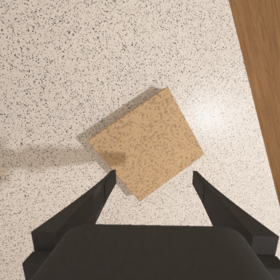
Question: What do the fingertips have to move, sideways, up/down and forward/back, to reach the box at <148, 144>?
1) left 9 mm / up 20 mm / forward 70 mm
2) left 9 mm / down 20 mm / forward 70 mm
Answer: 1) left 9 mm / up 20 mm / forward 70 mm

